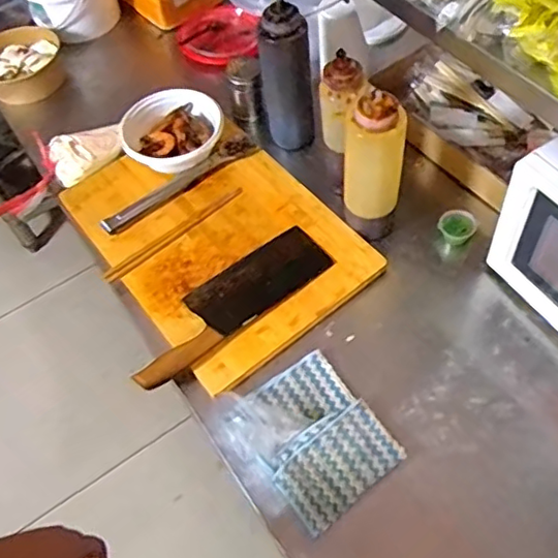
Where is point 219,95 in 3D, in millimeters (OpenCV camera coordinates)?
(-112, -346, 1170)

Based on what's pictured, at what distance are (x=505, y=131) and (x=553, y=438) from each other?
521mm

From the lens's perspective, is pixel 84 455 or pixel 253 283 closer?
pixel 253 283

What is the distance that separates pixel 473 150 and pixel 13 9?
94.7cm

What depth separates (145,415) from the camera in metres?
1.680

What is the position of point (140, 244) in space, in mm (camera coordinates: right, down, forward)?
(-221, -56, 1007)

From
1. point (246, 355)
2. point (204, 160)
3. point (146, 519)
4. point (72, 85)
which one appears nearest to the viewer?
point (246, 355)

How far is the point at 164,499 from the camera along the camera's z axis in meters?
1.595

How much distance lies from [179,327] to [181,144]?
1.099 feet

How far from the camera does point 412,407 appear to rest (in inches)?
32.36

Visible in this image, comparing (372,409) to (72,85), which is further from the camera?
(72,85)

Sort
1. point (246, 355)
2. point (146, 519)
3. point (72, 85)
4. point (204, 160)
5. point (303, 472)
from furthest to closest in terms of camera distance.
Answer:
1. point (146, 519)
2. point (72, 85)
3. point (204, 160)
4. point (246, 355)
5. point (303, 472)

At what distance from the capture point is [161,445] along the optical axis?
65.08 inches

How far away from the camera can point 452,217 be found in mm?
949

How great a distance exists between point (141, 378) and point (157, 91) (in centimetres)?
50.2

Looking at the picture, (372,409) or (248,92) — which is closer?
(372,409)

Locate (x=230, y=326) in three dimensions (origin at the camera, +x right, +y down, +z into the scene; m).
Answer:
(-0.067, 0.065, 0.888)

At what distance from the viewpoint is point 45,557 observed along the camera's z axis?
64.1cm

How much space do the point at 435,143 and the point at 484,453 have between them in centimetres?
49.3

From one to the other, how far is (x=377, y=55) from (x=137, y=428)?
109.8 cm

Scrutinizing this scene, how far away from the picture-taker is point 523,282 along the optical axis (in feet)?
2.891

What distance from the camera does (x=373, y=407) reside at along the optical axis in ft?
2.730

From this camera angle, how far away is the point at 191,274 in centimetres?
94.6
